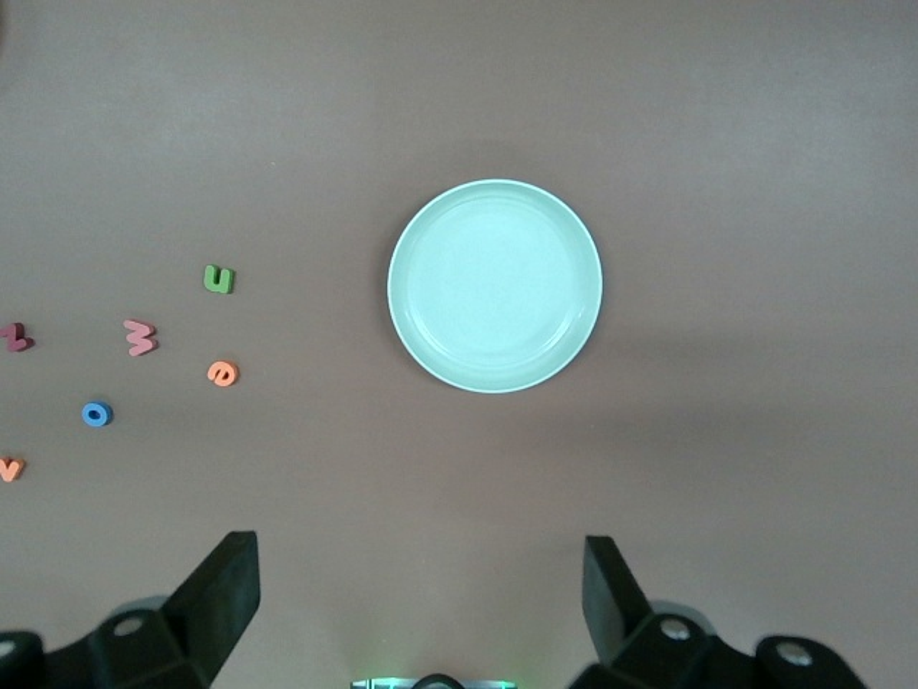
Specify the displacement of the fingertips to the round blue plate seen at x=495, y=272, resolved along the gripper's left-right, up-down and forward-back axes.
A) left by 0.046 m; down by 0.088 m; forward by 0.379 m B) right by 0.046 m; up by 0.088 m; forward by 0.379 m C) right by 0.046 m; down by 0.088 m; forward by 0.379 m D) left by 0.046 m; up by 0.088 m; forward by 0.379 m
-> B)
